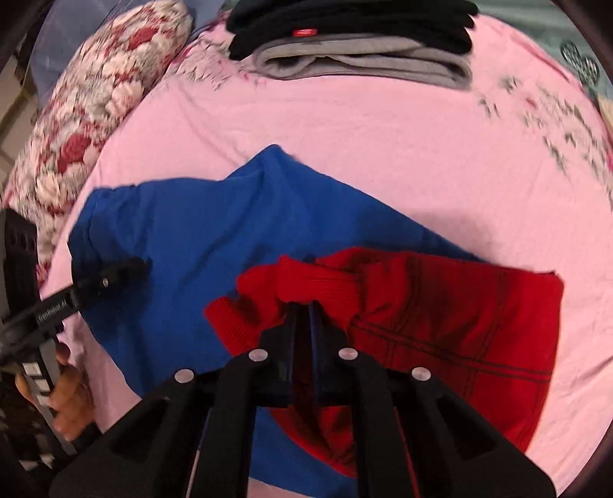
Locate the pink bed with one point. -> (345, 161)
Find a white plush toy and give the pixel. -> not in view
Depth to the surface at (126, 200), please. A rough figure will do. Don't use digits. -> seventeen centimetres
